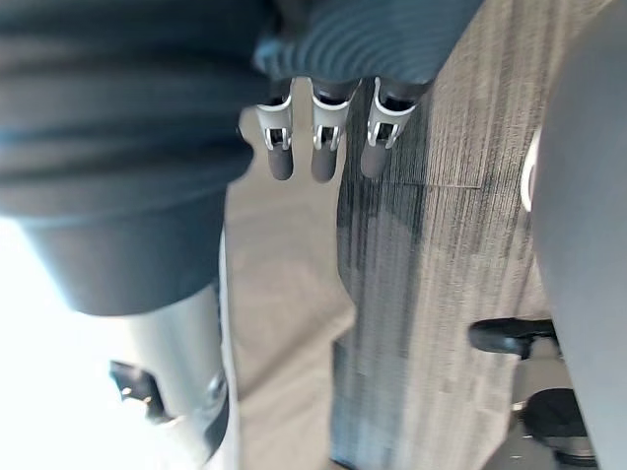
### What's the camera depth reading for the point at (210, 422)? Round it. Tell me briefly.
Roughly 4 inches from the viewpoint.

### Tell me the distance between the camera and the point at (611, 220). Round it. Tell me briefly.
4 inches or so.

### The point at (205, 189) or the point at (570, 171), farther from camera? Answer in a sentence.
The point at (570, 171) is the more distant one.

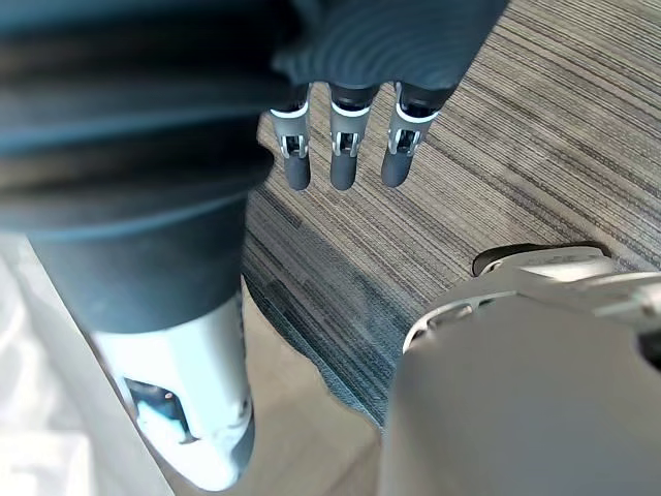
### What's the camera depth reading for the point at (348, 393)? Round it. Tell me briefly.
Roughly 25 inches from the viewpoint.

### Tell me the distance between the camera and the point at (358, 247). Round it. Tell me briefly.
25 inches or so.

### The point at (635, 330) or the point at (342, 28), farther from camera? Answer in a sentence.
The point at (635, 330) is the more distant one.

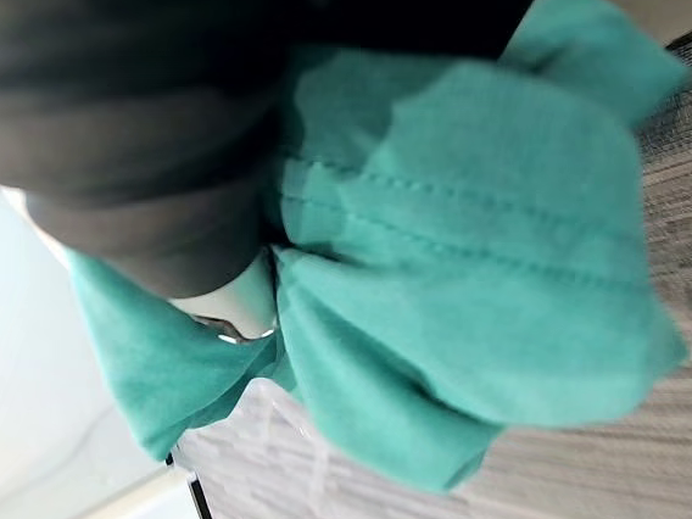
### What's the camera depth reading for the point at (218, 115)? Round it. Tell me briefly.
Roughly 3 inches from the viewpoint.

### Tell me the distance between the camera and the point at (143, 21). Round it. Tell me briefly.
2 inches or so.

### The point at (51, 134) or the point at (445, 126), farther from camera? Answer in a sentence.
The point at (445, 126) is the more distant one.

